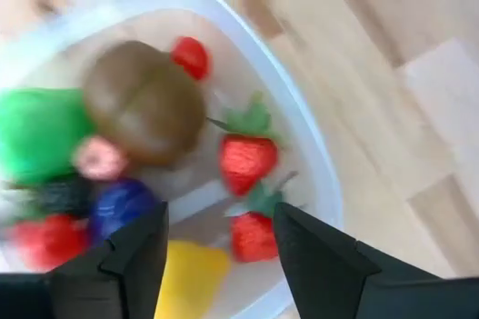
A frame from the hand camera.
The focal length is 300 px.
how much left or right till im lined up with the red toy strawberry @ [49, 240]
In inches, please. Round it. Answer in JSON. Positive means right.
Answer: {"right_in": -3}
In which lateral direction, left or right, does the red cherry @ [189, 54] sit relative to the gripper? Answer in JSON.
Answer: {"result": "left"}
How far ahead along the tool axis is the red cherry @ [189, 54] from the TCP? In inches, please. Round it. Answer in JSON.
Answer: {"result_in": 3}
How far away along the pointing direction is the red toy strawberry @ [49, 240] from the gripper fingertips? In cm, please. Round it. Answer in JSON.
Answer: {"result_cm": 1}
